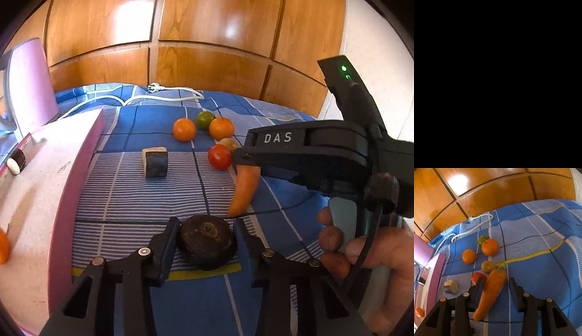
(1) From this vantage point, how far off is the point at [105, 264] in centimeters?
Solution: That's 6.1 cm.
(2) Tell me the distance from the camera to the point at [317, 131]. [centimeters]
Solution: The depth is 6.2 cm.
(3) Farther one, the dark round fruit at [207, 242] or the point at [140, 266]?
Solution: The dark round fruit at [207, 242], I'd say.
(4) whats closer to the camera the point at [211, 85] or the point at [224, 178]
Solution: The nearer one is the point at [224, 178].
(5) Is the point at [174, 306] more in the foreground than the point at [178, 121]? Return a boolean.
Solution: True
